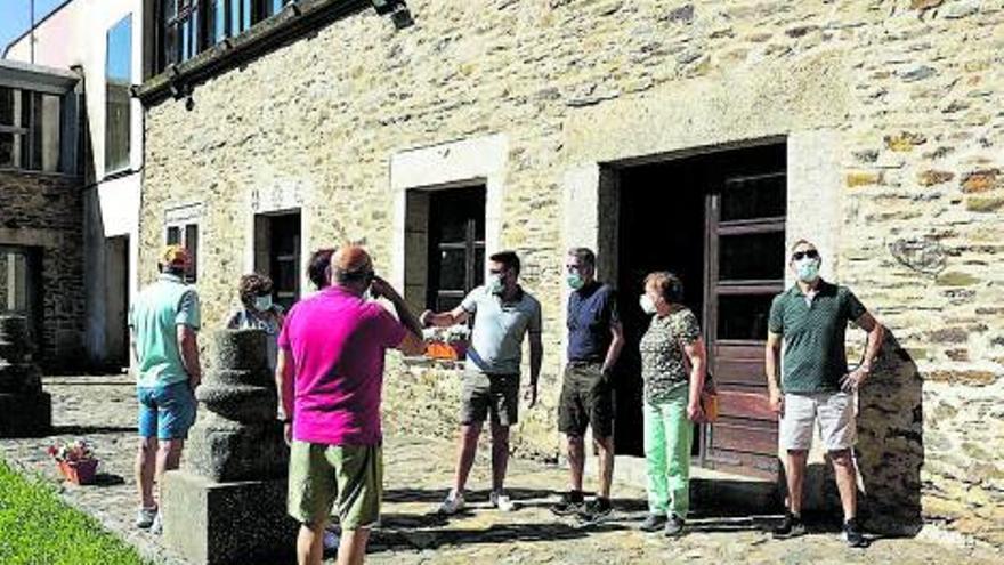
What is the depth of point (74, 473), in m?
6.86
